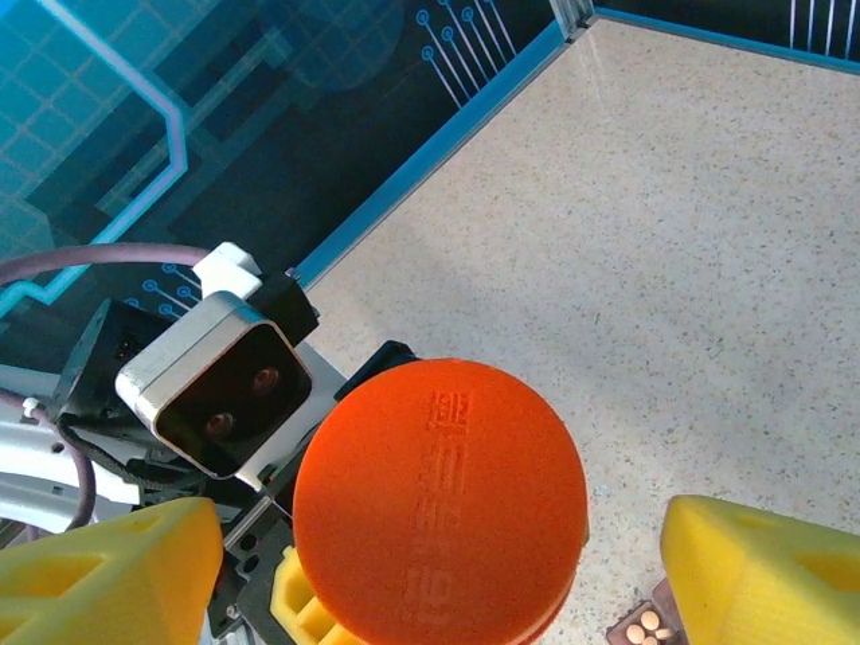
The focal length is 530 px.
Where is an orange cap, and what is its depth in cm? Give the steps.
Position in the image: (440, 513)
Edges: (294, 501), (585, 501)
Span in the image = 585 - 294 = 291 px
Real span ≈ 4.5 cm
Depth = focal length × real span / span in the image = 530 × 4.5 / 291 = 8.2 cm
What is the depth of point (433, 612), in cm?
7.4
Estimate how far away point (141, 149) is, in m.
0.601
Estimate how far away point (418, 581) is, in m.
0.076
